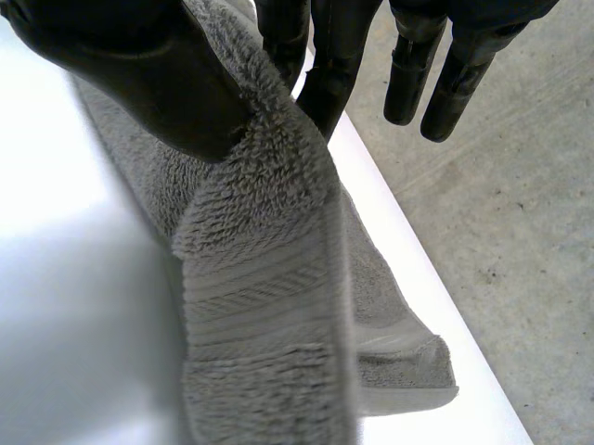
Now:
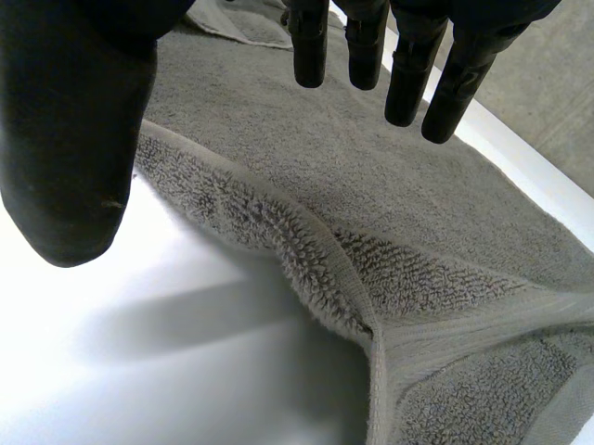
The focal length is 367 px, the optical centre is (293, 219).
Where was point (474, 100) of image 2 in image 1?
[358, 135]
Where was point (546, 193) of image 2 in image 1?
[386, 233]
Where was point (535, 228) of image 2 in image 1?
[361, 260]
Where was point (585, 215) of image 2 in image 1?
[410, 260]
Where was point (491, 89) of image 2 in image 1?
[374, 132]
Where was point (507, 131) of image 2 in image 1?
[376, 171]
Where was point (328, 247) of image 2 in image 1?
moved
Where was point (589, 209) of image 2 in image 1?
[416, 257]
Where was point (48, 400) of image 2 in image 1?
out of view
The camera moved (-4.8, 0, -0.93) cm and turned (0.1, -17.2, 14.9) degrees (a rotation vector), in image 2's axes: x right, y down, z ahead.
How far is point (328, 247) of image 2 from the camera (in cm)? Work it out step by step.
Match in image 1: it moved, so can't triangulate
Depth ~ 11.0 cm
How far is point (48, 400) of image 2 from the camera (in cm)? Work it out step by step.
Match in image 1: out of view, so can't triangulate
Depth ~ 11.8 cm
